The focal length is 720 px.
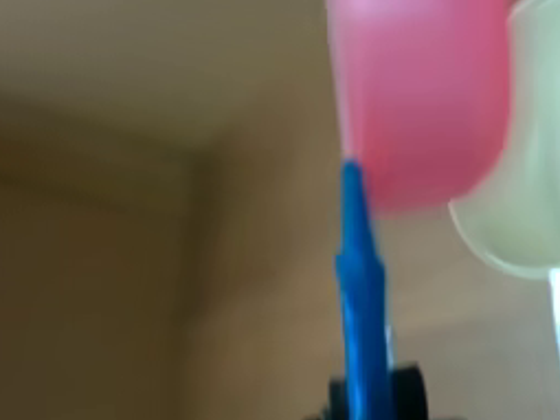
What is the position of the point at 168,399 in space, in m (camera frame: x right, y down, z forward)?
(-0.147, 0.257, 1.011)

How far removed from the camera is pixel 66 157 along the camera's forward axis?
1044 mm

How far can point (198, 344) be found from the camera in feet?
3.244

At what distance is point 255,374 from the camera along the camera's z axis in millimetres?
822

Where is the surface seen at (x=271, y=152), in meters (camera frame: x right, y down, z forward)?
(-0.007, -0.073, 0.918)

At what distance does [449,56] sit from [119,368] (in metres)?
0.935

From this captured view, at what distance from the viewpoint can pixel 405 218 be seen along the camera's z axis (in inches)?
24.89

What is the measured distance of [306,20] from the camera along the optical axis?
819mm

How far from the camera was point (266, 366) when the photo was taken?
31.66 inches

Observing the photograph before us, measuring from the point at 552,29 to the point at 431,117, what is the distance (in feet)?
1.055

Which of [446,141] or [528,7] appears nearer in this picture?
[446,141]

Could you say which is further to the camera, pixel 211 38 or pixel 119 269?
pixel 119 269

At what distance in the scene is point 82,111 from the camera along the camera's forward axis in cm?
103.5

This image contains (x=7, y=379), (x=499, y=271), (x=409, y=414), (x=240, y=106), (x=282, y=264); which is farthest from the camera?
(x=240, y=106)

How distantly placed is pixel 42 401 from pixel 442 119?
91.3 centimetres

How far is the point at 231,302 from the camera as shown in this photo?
924mm

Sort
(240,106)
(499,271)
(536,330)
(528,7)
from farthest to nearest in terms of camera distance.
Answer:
(240,106)
(499,271)
(536,330)
(528,7)

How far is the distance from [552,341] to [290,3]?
1.615 ft

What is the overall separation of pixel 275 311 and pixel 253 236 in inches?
5.05

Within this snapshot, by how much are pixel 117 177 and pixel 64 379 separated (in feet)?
0.943

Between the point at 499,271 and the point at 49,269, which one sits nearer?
the point at 499,271

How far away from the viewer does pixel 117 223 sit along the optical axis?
105.1cm

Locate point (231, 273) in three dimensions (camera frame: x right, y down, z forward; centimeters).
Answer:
(-5.7, 8.2, 93.9)
